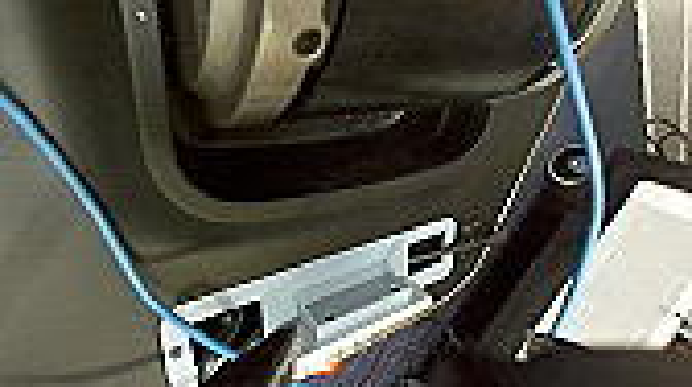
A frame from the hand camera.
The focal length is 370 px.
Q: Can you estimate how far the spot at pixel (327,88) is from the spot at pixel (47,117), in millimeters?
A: About 101mm apart.
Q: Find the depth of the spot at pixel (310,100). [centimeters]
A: Its depth is about 11.9cm.
